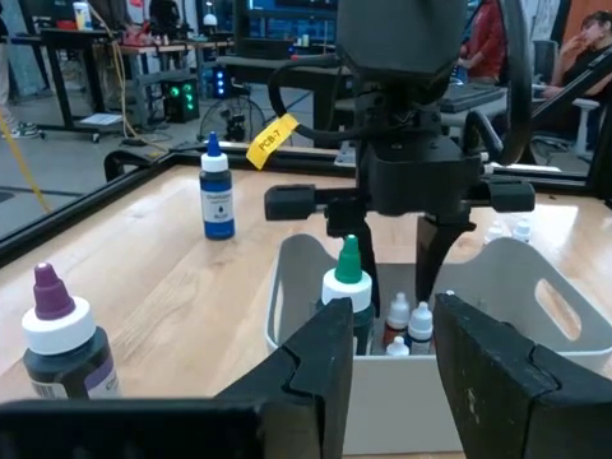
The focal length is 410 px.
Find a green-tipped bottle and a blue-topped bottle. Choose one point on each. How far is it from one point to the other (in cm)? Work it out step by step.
Green-tipped bottle: at (346, 281), depth ≈ 24.3 cm
Blue-topped bottle: at (216, 176), depth ≈ 43.1 cm
Difference across the image ≈ 16.4 cm
Depth difference = 43.1 − 24.3 = 18.8 cm
Distance = √(difference across the image² + depth difference²) = √(16.4² + 18.8²) = 24.9 cm
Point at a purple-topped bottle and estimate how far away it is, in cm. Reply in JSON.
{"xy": [69, 357], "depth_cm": 18.5}
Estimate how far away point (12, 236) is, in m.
0.41
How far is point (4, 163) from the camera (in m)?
3.05
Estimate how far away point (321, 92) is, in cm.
104.6
